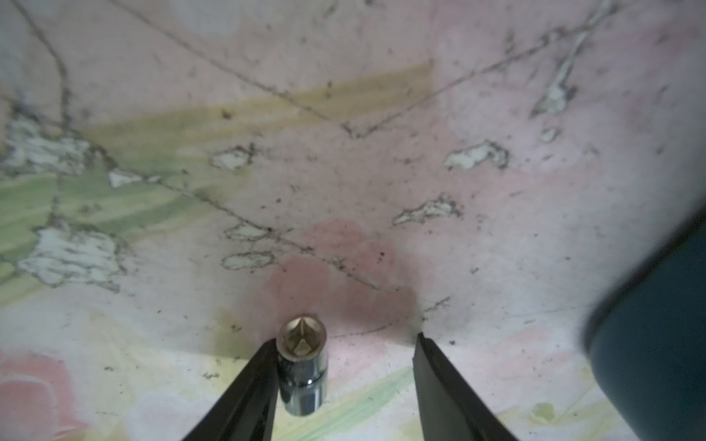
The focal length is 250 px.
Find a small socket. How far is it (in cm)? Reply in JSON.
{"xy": [302, 360], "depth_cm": 8.2}
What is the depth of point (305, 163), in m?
0.065
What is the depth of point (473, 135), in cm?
6.6
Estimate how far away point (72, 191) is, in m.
0.063
